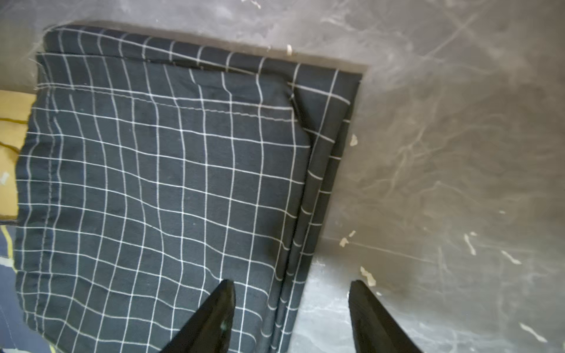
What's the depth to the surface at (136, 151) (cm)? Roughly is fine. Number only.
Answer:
13
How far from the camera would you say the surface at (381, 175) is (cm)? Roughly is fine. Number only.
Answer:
10
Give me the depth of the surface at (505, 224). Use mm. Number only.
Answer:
84
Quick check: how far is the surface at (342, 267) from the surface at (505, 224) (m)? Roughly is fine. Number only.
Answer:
0.07
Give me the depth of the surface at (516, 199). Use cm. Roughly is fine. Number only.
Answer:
8
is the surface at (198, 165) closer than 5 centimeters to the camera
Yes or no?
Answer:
no
